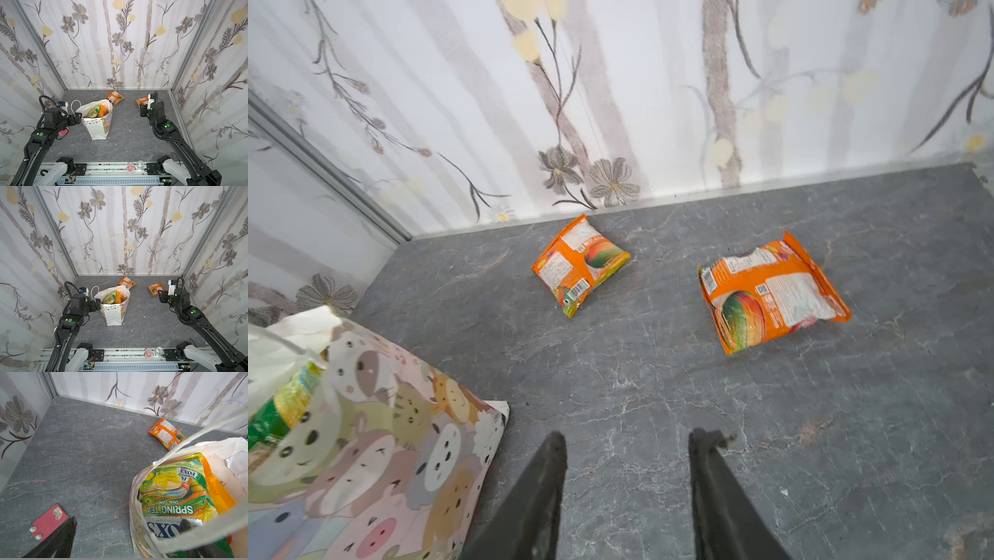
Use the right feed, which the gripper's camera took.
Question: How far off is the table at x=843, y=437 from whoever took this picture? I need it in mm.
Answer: 307 mm.

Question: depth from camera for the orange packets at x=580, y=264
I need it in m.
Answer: 0.504 m.

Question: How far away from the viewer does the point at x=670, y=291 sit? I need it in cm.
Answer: 46.1 cm.

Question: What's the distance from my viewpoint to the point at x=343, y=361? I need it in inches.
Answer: 8.6 in.

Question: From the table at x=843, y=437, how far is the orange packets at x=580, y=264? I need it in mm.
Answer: 377 mm.

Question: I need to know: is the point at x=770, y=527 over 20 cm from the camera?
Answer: Yes.

